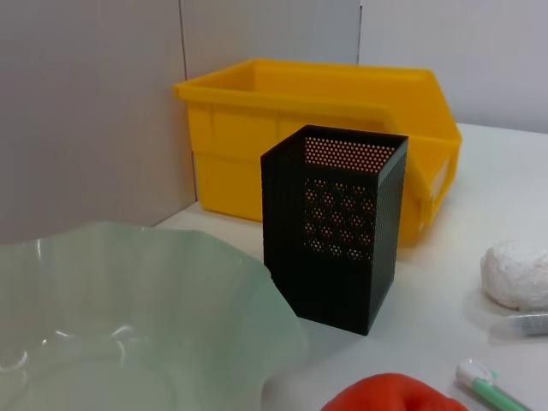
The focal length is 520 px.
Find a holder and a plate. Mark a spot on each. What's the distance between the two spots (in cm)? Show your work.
Holder: pixel (338, 228), depth: about 30.1 cm
Plate: pixel (128, 300), depth: about 33.1 cm
Gap across the image: about 13.7 cm
Depth gap = 33.1 - 30.1 = 3.0 cm
Straight-line distance = sqrt(gap across the image^2 + depth gap^2) = sqrt(13.7^2 + 3.0^2) = 14.0 cm
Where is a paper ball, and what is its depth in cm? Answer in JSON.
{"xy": [516, 273], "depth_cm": 32.6}
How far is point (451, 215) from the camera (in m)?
0.47
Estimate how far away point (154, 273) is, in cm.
32.9
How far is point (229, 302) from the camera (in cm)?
29.7
